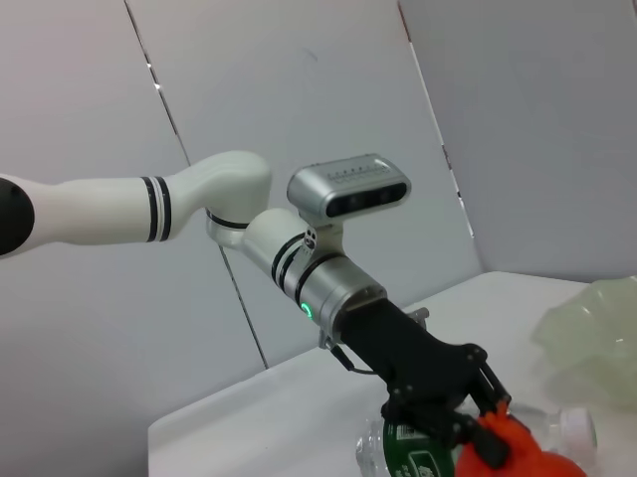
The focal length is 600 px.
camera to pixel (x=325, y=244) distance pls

51.0 cm.

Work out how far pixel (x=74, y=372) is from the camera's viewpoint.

83.0 cm.

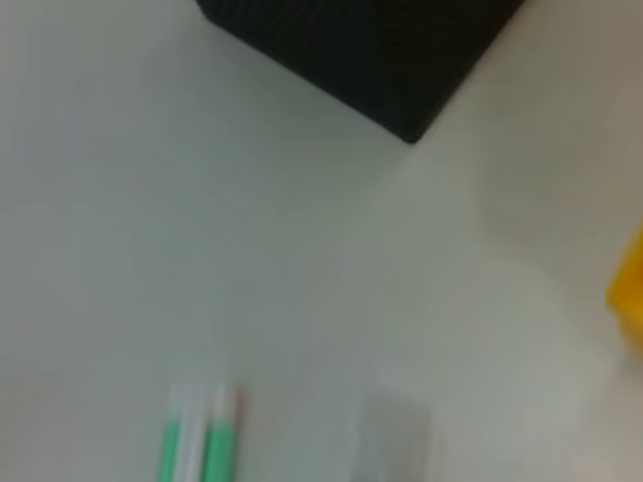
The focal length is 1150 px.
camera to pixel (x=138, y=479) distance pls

26.8 cm.

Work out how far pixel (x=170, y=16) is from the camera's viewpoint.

31.3 cm.

